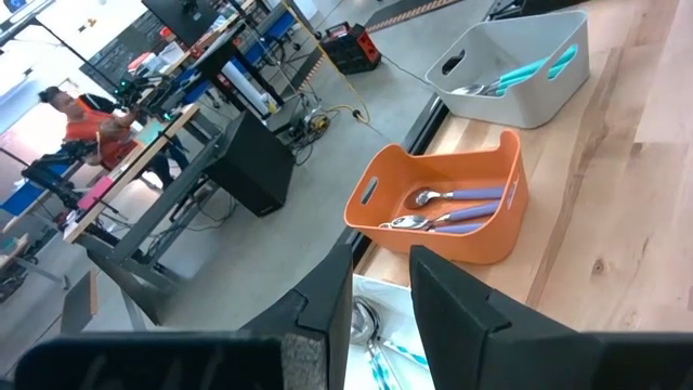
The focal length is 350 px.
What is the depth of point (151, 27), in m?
4.170
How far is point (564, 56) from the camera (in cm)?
44.5
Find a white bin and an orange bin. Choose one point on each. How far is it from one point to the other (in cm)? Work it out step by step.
White bin: at (504, 44), depth ≈ 55.0 cm
Orange bin: at (401, 172), depth ≈ 50.9 cm
Difference in the image plane ≈ 26.6 cm
Depth difference = 55.0 - 50.9 = 4.1 cm
Total distance = √(difference in the image plane² + depth difference²) = √(26.6² + 4.1²) = 26.9 cm
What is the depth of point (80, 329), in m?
3.224
